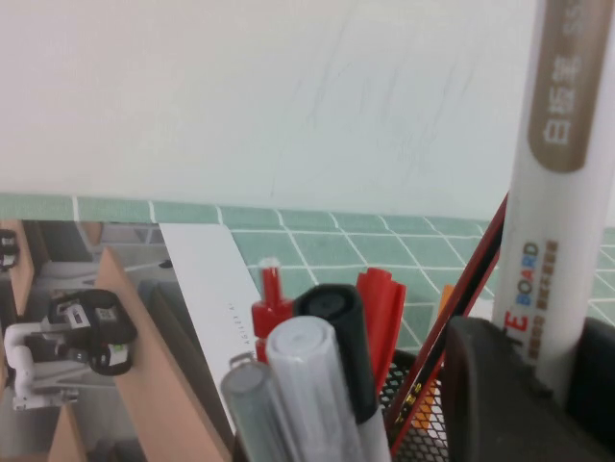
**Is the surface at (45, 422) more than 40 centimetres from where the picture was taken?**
No.

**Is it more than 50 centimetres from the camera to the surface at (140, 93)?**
No.

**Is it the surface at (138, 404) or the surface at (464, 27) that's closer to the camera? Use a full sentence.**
Of the surface at (138, 404) and the surface at (464, 27), nearest the camera position is the surface at (138, 404).

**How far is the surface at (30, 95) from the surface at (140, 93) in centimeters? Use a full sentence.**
The distance from the surface at (30, 95) to the surface at (140, 93) is 6.2 centimetres.

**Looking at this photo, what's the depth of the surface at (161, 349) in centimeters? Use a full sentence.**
The estimated depth of the surface at (161, 349) from the camera is 29.9 centimetres.

